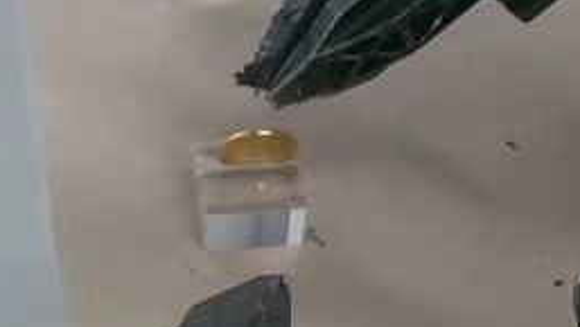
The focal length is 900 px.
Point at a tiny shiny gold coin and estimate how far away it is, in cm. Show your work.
Position in the image: (249, 147)
Endpoints: (217, 150), (298, 144)
Size in pixels = √((298 - 217)² + (150 - 144)²) = 81 px
Physical size ≈ 2.2 cm
Depth = focal length · physical size / size in pixels = 900 · 2.2 / 81 = 24.4 cm
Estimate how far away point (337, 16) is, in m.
0.23
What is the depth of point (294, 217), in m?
0.25
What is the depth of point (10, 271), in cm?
13.6
